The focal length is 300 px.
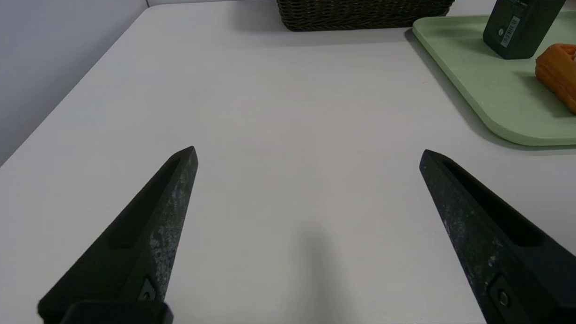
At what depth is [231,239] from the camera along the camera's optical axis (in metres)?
0.198

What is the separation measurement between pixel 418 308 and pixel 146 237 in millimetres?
151

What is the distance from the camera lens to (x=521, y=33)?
0.335 m

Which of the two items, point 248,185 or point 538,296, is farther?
point 248,185

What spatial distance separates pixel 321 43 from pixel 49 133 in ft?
1.080

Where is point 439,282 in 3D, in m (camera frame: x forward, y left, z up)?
(0.173, -0.087, -0.069)

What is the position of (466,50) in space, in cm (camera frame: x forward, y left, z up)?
(37.6, -22.2, 13.9)

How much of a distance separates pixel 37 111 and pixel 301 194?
0.319 m

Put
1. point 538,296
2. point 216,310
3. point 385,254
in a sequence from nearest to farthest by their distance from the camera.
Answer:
point 538,296
point 216,310
point 385,254

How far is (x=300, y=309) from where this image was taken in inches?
6.48

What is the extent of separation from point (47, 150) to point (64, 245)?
119 millimetres

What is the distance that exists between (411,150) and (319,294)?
0.147 meters

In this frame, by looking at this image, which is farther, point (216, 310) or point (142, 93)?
point (142, 93)

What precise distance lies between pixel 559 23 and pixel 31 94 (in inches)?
26.72

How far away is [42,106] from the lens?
33.8 centimetres

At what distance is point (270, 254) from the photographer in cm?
18.9

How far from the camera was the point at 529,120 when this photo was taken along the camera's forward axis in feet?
0.891

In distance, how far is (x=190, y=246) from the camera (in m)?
0.195

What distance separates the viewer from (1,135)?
0.958 feet

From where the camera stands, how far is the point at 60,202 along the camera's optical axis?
8.89 inches

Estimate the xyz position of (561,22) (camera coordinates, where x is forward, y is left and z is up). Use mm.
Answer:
(426, -384, 196)

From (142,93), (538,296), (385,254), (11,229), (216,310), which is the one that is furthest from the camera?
(142,93)

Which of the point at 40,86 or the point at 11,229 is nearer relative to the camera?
the point at 11,229
